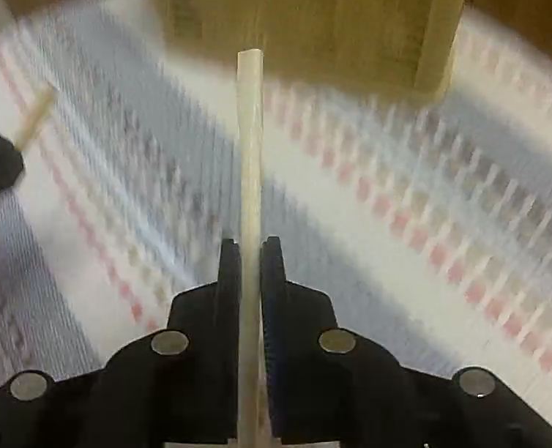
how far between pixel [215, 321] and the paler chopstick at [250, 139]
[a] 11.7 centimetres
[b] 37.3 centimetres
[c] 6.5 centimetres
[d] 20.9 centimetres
[c] 6.5 centimetres
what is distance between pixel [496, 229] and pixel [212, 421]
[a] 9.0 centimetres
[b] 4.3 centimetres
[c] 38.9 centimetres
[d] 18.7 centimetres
[d] 18.7 centimetres
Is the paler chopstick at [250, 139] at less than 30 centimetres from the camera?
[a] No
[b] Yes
[b] Yes
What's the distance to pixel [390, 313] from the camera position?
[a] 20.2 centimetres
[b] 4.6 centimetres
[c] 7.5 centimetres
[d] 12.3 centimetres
[a] 20.2 centimetres
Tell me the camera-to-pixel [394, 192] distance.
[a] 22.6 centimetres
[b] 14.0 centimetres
[a] 22.6 centimetres
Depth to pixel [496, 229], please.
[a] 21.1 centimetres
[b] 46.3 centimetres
[a] 21.1 centimetres
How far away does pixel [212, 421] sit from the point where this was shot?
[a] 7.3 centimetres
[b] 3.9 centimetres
[a] 7.3 centimetres
